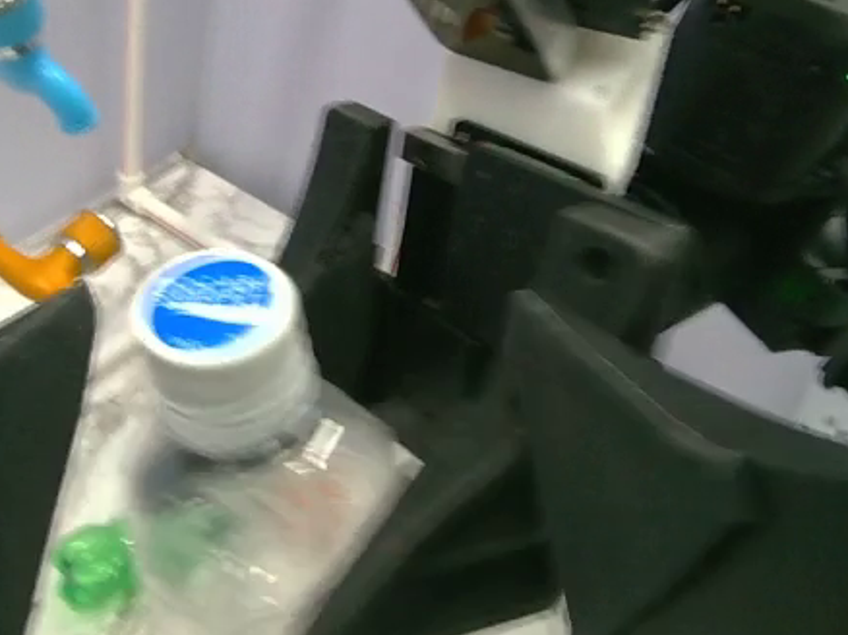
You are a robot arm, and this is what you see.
To hold on to the cap at 219,332 with a single half-width crop, which side should I cut away, left or right? Answer: Right
If someone looks at this photo as it is, which side, left or right, should they search for the bottle at 266,481? Answer: Left
After exchanging the positions of the orange tap and the cap at 219,332, would the camera see the cap at 219,332 as the nearer of the two? Answer: No
Suppose the camera faces due south. Is the bottle at 266,481 on the east or west side of the orange tap? Answer: West
To measure how far the orange tap is from the gripper, holding the tape's zero end at the orange tap, which way would the tape run as seen from the camera, right or left? Answer: Right
If the picture were mirrored top-to-bottom, would the bottle at 266,481 then sit nearer the top edge than the orange tap? Answer: Yes
